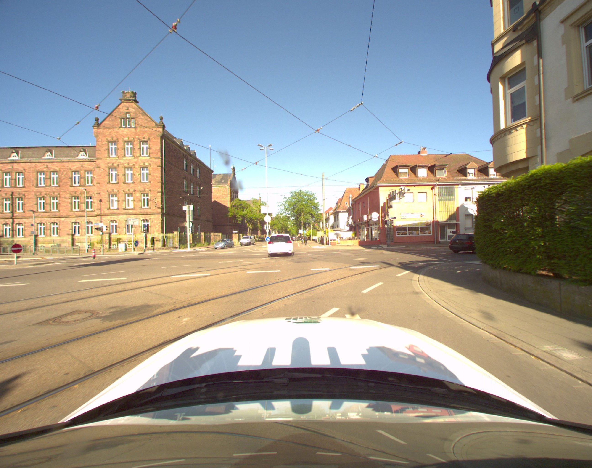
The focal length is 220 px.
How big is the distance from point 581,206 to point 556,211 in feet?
1.32

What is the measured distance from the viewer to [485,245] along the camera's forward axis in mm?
5651

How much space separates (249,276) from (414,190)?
85.4 feet

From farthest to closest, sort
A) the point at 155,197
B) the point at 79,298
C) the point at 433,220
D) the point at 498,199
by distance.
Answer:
the point at 155,197 → the point at 433,220 → the point at 79,298 → the point at 498,199

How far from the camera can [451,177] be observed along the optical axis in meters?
28.2

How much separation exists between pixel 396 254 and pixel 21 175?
177 feet

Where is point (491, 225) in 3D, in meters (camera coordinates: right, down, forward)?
(4.47, -0.16, 5.18)

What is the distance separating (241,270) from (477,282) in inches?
329

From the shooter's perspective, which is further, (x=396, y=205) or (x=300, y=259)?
(x=396, y=205)

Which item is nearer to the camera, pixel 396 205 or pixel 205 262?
pixel 205 262

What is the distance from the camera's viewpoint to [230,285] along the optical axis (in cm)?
690

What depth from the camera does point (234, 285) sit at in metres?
6.95

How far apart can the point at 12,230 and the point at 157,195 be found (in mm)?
22897

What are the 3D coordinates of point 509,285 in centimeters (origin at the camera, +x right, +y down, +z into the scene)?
(467, 115, 495)

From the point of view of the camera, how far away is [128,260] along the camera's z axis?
52.1 feet

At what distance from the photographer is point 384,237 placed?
89.9ft

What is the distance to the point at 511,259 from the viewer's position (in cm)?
473

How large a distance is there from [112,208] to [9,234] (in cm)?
1697

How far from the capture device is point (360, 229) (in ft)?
122

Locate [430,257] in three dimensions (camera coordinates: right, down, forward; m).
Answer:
(7.85, 1.49, 13.37)

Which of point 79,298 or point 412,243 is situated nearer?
point 79,298

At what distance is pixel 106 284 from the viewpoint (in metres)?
7.27

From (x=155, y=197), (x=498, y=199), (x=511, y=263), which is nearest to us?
(x=511, y=263)
